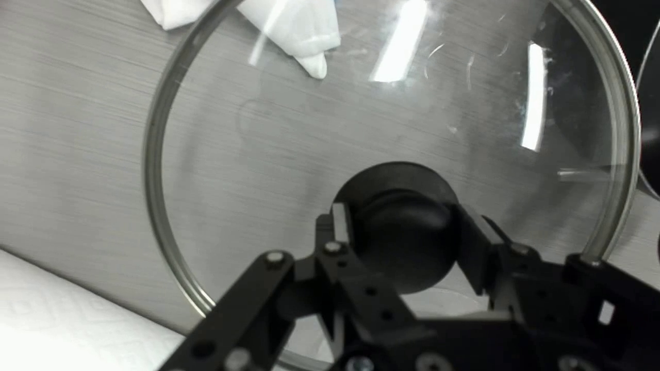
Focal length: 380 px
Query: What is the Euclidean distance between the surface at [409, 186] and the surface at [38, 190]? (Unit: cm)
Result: approximately 31.4 cm
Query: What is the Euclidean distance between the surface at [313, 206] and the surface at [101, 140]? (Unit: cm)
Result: approximately 18.2 cm
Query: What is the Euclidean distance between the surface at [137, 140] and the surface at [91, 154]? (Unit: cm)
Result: approximately 3.9 cm
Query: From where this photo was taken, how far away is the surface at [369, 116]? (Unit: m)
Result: approximately 0.319 m
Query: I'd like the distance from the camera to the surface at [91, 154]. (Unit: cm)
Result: approximately 30.5 cm
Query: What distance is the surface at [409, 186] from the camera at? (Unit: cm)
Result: approximately 15.8 cm
